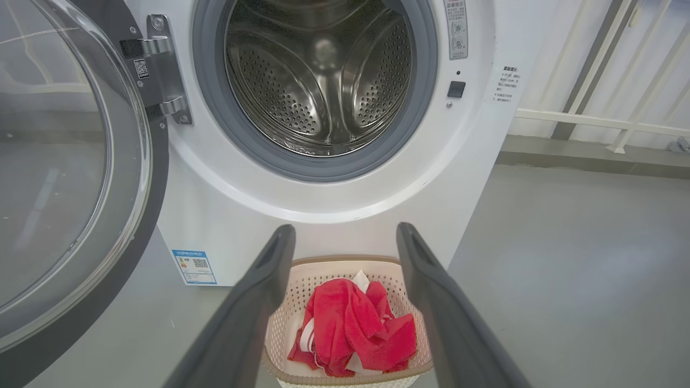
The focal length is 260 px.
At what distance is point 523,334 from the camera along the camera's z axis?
0.607 metres

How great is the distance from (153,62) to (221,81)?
0.282ft

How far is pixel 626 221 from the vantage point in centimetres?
100.8

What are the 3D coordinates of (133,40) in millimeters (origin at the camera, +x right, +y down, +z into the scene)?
(-254, -199, 294)

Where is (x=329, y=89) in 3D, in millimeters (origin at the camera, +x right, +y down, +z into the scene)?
(-50, -329, 722)

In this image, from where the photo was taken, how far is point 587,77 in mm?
1261

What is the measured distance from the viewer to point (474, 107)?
0.406 m

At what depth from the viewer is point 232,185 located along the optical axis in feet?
1.568

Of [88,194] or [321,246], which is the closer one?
[88,194]

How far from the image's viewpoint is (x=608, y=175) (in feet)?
4.378

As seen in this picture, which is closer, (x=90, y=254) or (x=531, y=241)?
(x=90, y=254)

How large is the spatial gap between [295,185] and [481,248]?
0.656m

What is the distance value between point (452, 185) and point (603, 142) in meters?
1.652

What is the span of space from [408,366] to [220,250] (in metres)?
0.439

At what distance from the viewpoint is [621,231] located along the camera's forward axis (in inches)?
37.66

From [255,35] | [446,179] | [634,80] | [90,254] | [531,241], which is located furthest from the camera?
[634,80]

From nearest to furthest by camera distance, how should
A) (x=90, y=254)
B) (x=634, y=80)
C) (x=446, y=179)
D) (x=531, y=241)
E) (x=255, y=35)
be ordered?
(x=90, y=254), (x=446, y=179), (x=255, y=35), (x=531, y=241), (x=634, y=80)

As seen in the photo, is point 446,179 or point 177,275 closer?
point 446,179

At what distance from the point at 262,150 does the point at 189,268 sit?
34.5 cm

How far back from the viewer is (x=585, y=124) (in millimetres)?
1397

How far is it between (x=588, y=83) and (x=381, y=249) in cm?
152.9

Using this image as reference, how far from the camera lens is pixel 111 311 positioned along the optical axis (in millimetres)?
578

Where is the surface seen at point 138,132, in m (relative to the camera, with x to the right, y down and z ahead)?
(-0.210, -0.076, 0.255)
